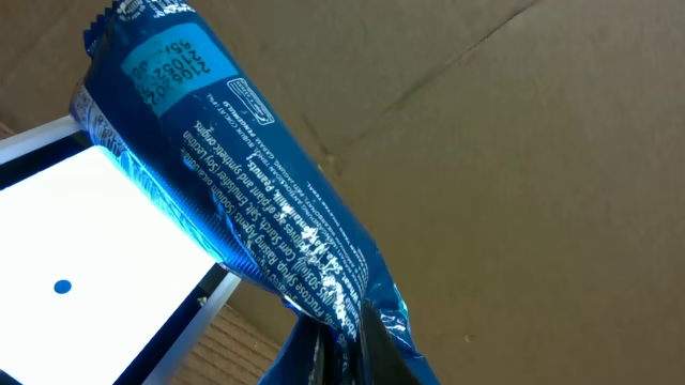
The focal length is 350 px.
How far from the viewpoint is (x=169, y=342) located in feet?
0.38

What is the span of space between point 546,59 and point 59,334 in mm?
257

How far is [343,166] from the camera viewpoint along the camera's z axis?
0.753 ft

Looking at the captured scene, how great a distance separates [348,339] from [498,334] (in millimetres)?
269

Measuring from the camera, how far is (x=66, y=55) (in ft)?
0.63

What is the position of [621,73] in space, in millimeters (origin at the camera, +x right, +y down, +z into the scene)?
(171, -71, 208)

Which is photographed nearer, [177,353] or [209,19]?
[177,353]

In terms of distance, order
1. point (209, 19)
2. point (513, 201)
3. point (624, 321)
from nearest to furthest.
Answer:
1. point (209, 19)
2. point (513, 201)
3. point (624, 321)

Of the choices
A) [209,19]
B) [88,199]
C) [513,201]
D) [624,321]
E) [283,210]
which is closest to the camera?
[283,210]

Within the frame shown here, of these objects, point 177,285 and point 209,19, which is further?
point 209,19

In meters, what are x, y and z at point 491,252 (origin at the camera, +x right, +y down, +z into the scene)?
(0.114, 0.046, 0.260)

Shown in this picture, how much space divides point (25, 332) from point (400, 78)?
0.20 metres

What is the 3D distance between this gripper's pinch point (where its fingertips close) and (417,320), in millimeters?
219

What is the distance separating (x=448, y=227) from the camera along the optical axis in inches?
9.88

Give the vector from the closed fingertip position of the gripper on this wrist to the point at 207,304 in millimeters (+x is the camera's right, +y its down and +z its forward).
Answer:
(-51, 9, 39)

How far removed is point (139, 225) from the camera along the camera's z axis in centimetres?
12.5

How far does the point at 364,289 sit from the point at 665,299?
32.0 cm

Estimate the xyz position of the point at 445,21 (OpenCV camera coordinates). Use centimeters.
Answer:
(6.0, -9.5, 19.4)

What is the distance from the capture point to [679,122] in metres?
0.22

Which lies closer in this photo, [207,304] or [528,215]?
[207,304]

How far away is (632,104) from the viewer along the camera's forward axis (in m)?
0.21

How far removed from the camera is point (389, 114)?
21.6cm

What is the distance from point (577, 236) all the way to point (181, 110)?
277 millimetres

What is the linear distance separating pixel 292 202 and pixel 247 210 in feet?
0.04

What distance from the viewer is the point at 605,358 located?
0.30 metres

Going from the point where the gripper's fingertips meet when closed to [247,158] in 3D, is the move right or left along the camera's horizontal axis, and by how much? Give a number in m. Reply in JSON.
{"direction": "left", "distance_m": 0.023}

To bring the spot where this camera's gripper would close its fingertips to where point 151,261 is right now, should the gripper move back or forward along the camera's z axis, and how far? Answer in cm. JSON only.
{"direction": "forward", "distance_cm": 2.8}
